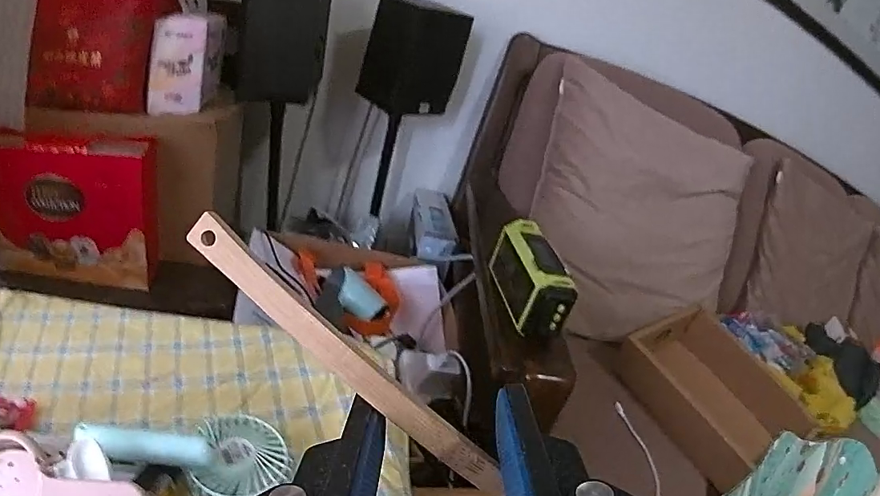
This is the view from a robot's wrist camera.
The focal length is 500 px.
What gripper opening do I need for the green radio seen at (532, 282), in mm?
around 94mm

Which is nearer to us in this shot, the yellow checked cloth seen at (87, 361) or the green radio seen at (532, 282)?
the yellow checked cloth

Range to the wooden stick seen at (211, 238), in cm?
around 10.4cm

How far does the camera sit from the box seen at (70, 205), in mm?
around 595mm

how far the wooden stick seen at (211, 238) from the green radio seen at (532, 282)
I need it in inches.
around 20.0in

